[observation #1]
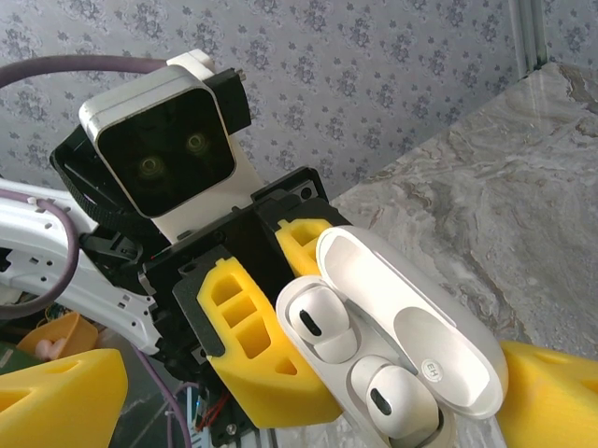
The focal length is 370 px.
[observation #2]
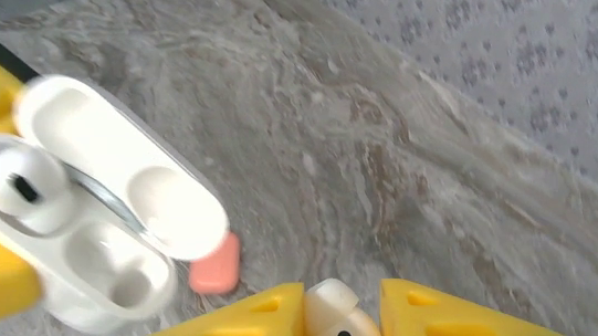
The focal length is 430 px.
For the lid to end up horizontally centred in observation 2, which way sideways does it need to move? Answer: Right
